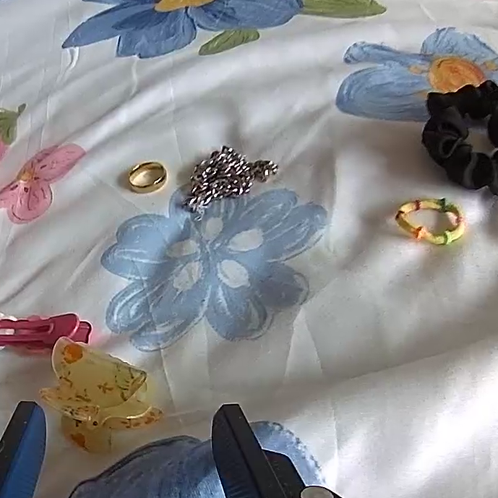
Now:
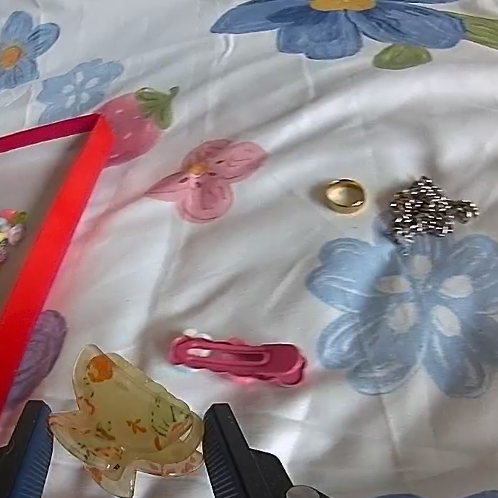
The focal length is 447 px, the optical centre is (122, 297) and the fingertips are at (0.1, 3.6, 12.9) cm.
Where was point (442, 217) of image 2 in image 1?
[238, 179]
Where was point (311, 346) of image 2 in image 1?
[100, 314]
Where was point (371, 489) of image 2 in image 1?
[147, 435]
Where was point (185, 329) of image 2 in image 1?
out of view
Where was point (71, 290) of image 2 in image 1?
out of view
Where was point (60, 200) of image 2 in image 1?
out of view
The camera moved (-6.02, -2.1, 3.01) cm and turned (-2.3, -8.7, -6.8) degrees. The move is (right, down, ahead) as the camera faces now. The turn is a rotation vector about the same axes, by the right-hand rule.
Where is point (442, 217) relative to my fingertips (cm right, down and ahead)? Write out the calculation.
In image 1: (238, 179)
Lens distortion: too large to triangulate
Depth by eye ~ 18.2 cm
Right of the camera ~ 16.3 cm
Down from the camera ~ -4.1 cm
From the fingertips = (right, down, depth) - fingertips = (16.3, -4.1, 18.2) - (0.1, 3.6, 12.9) = (16.2, -7.7, 5.3) cm
Between the fingers? no
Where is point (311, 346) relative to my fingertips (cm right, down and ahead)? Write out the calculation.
In image 1: (100, 314)
Lens distortion: too large to triangulate
Depth by eye ~ 18.0 cm
Right of the camera ~ 8.1 cm
Down from the camera ~ 2.1 cm
From the fingertips = (right, down, depth) - fingertips = (8.1, 2.1, 18.0) - (0.1, 3.6, 12.9) = (8.0, -1.5, 5.1) cm
Between the fingers? no
